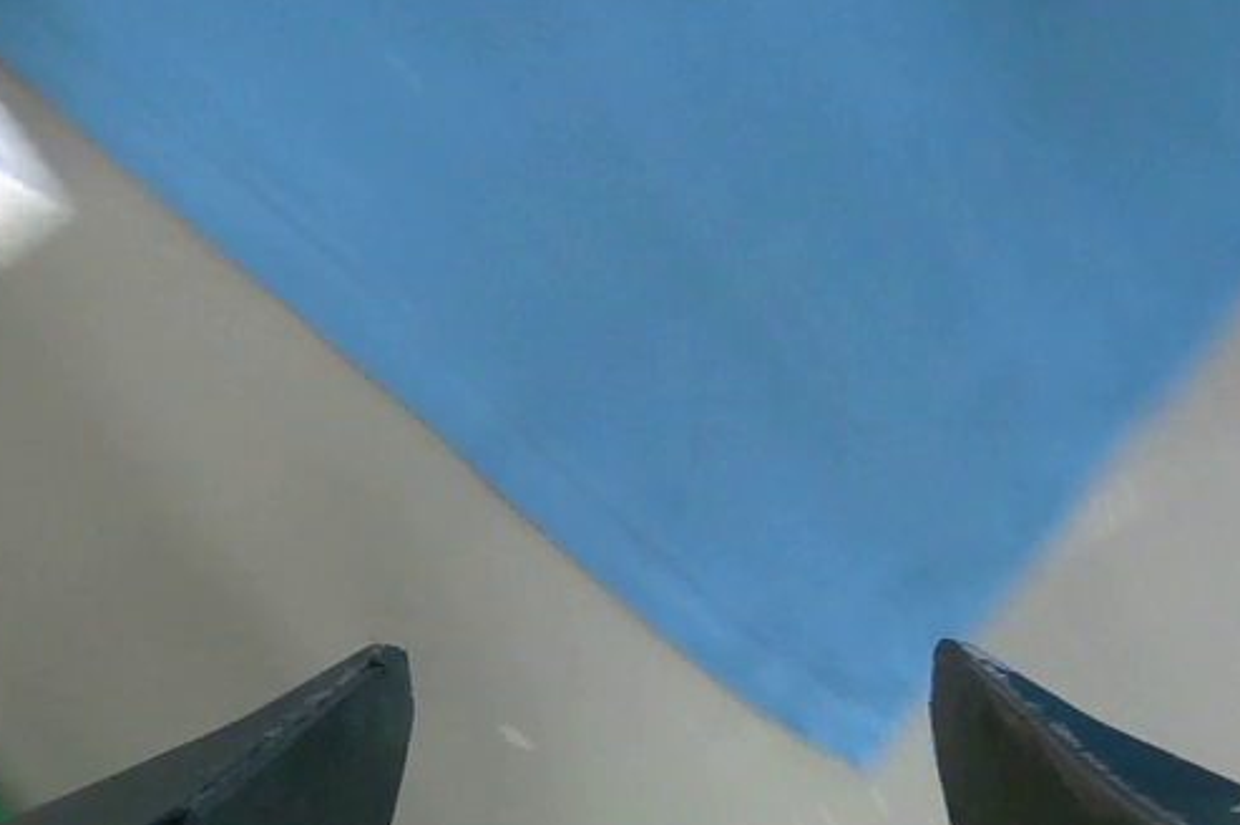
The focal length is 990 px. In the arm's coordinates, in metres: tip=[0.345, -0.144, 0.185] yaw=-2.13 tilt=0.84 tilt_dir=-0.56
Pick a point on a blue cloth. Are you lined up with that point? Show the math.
Blue cloth: pixel (783, 257)
Going straight down, the gripper lands at: (671, 589)
Gap right in the image ≈ 0.035 m
Gap up in the image ≈ 0.103 m
Image right, in the arm's axes = (cos(yaw), sin(yaw)) = (cos(-2.13), sin(-2.13)) = (-0.531, -0.848)
Image up, in the arm's axes = (-sin(yaw), cos(yaw)) = (0.848, -0.531)
Move = gap right × image right + gap up × image up = 0.035 × (-0.531, -0.848) + 0.103 × (0.848, -0.531) = (0.069, -0.084) m
Goal = tip + move = (0.345, -0.144) + (0.069, -0.084) = (0.414, -0.228) m
Distance to move = √(0.069² + (-0.084)²) = 0.109 m
Lined up (within 0.02 m)? 0.109 ≥ 0.02, so no
